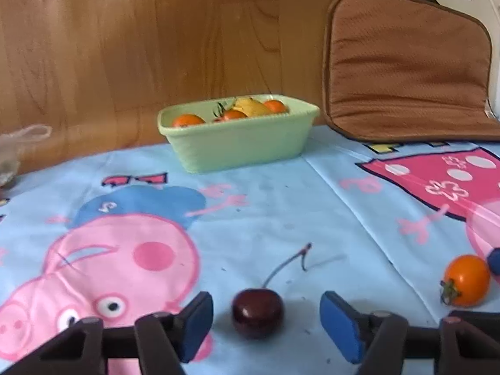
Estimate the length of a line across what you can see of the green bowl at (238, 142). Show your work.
Actual size ≈ 15.4 cm
Opposite edges: (168, 142), (315, 119)
Size in the image = √((315 - 168)² + (142 - 119)²) = 149 px
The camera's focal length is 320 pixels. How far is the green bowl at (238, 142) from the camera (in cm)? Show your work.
Distance = focal length × actual size / size in the image = 320 × 15.4 / 149 = 33.1 cm
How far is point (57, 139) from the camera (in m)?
0.428
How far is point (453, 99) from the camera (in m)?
0.516
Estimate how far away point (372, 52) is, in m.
0.451
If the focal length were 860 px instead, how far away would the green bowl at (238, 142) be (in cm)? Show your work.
Distance = focal length × actual size / size in the image = 860 × 15.4 / 149 = 88.9 cm
